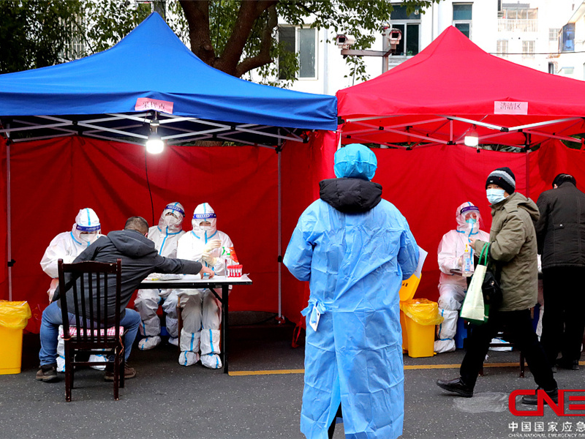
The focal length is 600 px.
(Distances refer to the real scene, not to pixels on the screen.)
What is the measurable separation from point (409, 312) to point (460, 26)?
1377cm

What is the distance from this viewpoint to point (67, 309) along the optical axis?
14.7ft

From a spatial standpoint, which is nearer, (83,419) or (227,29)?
(83,419)

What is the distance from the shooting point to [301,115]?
5005mm

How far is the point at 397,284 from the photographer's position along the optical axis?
3.05m

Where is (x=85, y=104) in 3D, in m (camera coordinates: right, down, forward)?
(-1.61, -0.90, 4.64)

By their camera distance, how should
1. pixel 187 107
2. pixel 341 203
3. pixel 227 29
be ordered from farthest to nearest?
pixel 227 29 → pixel 187 107 → pixel 341 203

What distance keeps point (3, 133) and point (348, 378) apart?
4.85 metres

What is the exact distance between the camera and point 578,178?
278 inches

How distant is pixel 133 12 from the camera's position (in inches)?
398

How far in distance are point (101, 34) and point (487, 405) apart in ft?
29.3

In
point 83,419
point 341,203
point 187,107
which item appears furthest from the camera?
point 187,107

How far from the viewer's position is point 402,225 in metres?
3.06

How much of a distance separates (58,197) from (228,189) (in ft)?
6.35

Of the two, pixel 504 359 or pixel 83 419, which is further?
pixel 504 359

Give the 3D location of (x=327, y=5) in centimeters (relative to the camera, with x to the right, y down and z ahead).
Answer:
(58, -359, 1005)

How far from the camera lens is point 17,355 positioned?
494 centimetres

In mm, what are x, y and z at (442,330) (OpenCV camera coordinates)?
(1456, 1074, 5810)

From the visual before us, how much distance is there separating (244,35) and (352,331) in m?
6.70

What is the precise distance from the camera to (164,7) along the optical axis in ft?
38.0

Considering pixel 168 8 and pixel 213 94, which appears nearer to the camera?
pixel 213 94

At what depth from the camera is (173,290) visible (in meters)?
6.03

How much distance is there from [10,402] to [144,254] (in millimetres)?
1393
